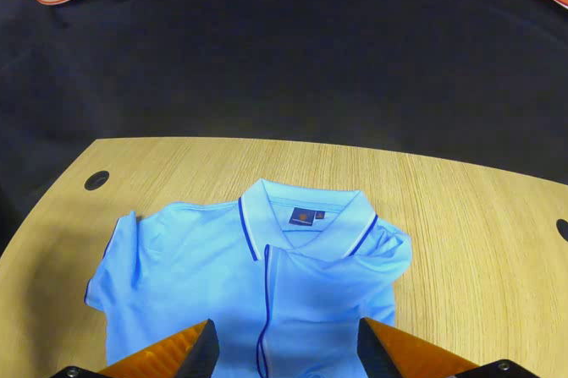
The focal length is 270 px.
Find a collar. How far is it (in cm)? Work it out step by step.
Pixel: (337, 241)
Edge pixels: (240, 219), (377, 219)
Size in pixels = 377 - 240 = 137 px
Actual size ~ 16.7 cm
Distance from the camera = focal length * actual size / size in pixels = 270 * 16.7 / 137 = 32.9 cm
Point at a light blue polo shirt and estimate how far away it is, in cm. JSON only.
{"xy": [277, 262], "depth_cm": 27.7}
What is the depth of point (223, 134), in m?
0.46
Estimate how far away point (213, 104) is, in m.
0.39
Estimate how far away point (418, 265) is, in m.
0.28
